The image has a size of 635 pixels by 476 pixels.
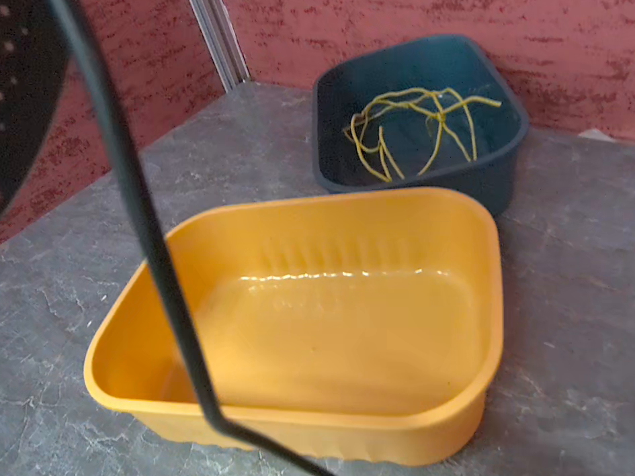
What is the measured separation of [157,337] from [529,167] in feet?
1.09

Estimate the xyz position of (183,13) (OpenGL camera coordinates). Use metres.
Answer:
(-0.202, 0.318, -0.724)

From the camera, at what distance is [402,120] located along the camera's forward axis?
1.572ft

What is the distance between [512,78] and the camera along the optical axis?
459 millimetres

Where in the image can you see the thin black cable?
[131,170]

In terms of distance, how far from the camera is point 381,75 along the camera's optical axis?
50.9cm

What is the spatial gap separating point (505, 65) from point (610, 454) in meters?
0.36

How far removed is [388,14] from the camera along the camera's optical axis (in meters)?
0.52

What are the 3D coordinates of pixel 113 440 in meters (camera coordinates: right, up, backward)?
(-0.140, -0.132, -0.311)

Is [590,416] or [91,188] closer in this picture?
[590,416]

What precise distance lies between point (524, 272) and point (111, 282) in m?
0.37

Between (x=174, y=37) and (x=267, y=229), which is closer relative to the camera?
(x=267, y=229)

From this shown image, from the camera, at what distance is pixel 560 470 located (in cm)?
21.7

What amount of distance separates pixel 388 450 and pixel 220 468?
11.4cm

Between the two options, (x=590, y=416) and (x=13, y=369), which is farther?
(x=13, y=369)

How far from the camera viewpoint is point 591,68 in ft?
1.31

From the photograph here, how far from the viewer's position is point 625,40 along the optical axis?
36.8 centimetres

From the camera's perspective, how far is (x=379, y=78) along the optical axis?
512 millimetres
